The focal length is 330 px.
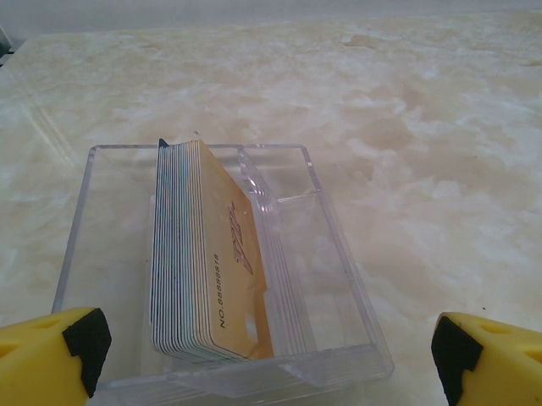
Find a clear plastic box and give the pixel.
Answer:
(340, 245)

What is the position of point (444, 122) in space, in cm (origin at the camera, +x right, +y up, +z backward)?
(13.5, 6.3, -25.0)

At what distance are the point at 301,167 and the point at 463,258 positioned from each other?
110mm

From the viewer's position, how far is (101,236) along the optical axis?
196 mm

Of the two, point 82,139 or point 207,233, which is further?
point 82,139

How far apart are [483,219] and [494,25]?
10.83 inches

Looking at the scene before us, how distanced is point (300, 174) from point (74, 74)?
0.823 feet

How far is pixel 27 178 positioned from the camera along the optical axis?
230 millimetres

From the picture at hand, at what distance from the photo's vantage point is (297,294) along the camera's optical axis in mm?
168

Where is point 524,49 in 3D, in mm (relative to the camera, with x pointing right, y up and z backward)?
(246, 149, -313)

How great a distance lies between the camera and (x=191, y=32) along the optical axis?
1.199 ft

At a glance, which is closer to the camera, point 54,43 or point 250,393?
point 250,393

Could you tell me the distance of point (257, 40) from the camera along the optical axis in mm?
347

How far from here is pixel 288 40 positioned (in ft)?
1.130

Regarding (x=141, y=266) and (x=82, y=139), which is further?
(x=82, y=139)

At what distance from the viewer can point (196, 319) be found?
9.3cm

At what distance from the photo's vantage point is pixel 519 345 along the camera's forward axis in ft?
0.228

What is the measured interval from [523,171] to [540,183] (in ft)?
0.039
